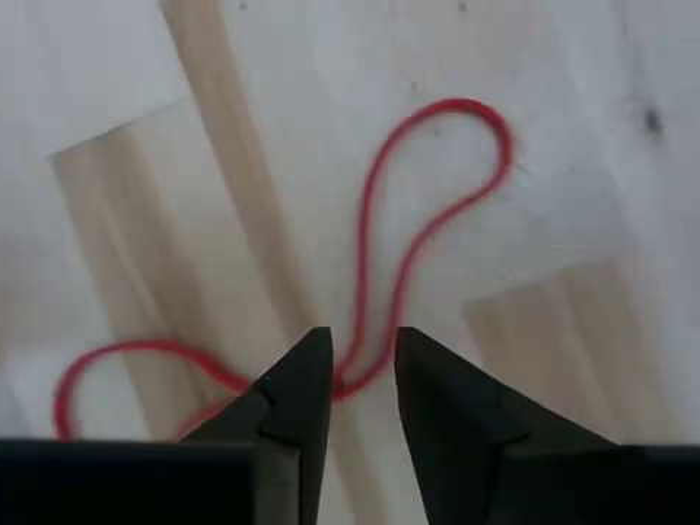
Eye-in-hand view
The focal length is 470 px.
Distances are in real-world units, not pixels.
range the spot at x=137, y=229 to the spot at x=506, y=162 ... 9.4 cm
distance between the spot at x=533, y=40 and the spot at x=547, y=253 ... 5.0 cm
the spot at x=506, y=162 camera depth ... 11.5 cm
the spot at x=131, y=86 z-depth ... 11.9 cm
camera range to the spot at x=560, y=375 ... 11.6 cm
camera-to-spot at x=547, y=253 distance ... 11.5 cm
depth reading for the spot at x=304, y=155 ... 11.7 cm
